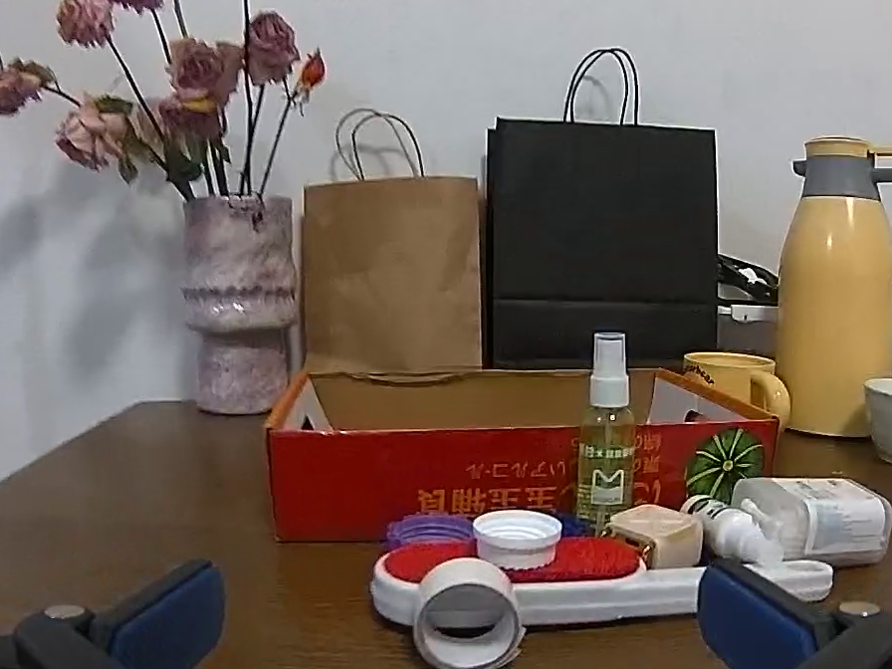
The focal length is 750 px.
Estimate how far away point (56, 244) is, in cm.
86.6
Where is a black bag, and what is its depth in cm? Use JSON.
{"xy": [597, 215], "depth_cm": 78.6}
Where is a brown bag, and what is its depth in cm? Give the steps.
Position in the image: (393, 292)
Endpoints: (302, 242), (479, 240)
Span in pixels = sqrt((479 - 302)^2 + (242 - 240)^2) = 177 px
Real span ≈ 20.8 cm
Depth = focal length * real span / span in pixels = 750 * 20.8 / 177 = 88.1 cm
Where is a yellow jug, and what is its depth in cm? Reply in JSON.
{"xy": [841, 278], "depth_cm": 67.8}
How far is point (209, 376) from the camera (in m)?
0.80
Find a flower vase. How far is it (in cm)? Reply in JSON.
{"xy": [238, 238], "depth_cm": 75.7}
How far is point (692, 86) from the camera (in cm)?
87.0
